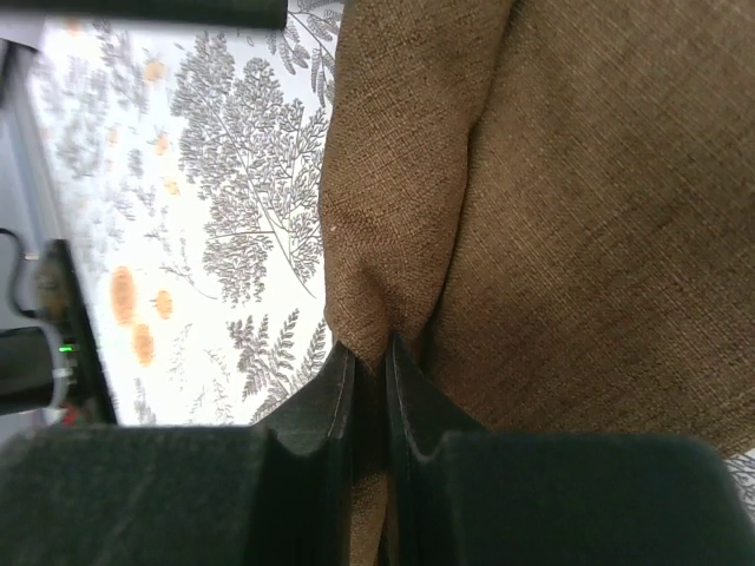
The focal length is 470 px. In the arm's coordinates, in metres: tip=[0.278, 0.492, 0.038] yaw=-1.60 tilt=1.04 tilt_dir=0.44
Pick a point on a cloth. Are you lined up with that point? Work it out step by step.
Cloth: pixel (538, 197)
Spot straight below the gripper: (405, 343)
Gap right in the picture ≈ 0.049 m
Gap up in the picture ≈ 0.044 m
Picture right, in the arm's axes = (cos(yaw), sin(yaw)) = (cos(-1.60), sin(-1.60)) = (-0.029, -1.000)
Picture up, in the arm's axes = (-sin(yaw), cos(yaw)) = (1.000, -0.029)
Move = gap right × picture right + gap up × picture up = 0.049 × (-0.029, -1.000) + 0.044 × (1.000, -0.029) = (0.043, -0.050) m
Goal = tip + move = (0.278, 0.492) + (0.043, -0.050) = (0.321, 0.442) m
Length of the move = √(0.043² + (-0.050)²) = 0.066 m
Lined up (within 0.02 m)? 0.066 ≥ 0.02, so no
